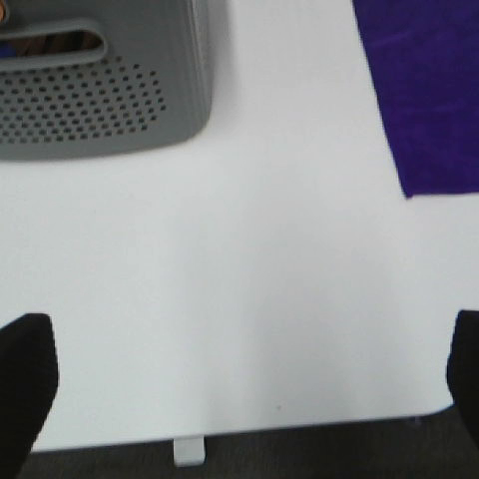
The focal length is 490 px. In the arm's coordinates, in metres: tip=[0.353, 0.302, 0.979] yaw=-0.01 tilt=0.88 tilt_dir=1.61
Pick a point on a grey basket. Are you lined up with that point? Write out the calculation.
Grey basket: pixel (137, 92)
Going straight down, the gripper lands at: (264, 443)
Offset right in the image ≈ -0.096 m
Offset up in the image ≈ 0.238 m
Image right, in the arm's axes = (cos(yaw), sin(yaw)) = (cos(-0.01), sin(-0.01)) = (1.000, -0.010)
Image up, in the arm's axes = (-sin(yaw), cos(yaw)) = (0.010, 1.000)
Move = offset right × image right + offset up × image up = -0.096 × (1.000, -0.010) + 0.238 × (0.010, 1.000) = (-0.094, 0.239) m
New position = tip + move = (0.353, 0.302) + (-0.094, 0.239) = (0.259, 0.541) m
Distance to move = √((-0.094)² + 0.239²) = 0.257 m
Lined up (within 0.02 m)? 0.257 ≥ 0.02, so no
